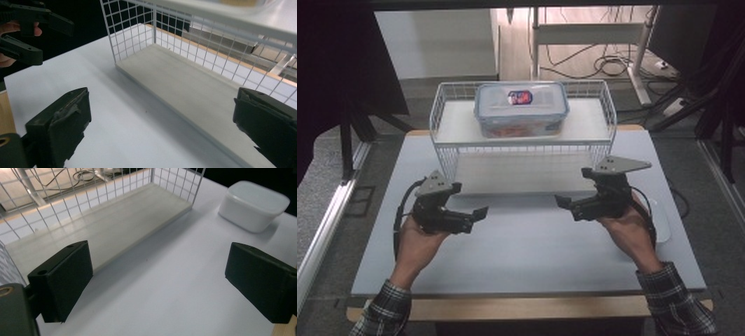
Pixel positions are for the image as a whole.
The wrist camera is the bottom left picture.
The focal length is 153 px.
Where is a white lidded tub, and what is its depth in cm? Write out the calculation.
Location: (253, 204)
Endpoints: (226, 194), (275, 217)
Size in pixels = sqrt((275 - 226)^2 + (217 - 194)^2) = 54 px
Actual size ≈ 11.3 cm
Distance = focal length * actual size / size in pixels = 153 * 11.3 / 54 = 32.0 cm
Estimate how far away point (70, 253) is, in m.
0.075
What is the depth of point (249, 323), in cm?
23.1
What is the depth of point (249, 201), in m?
0.332
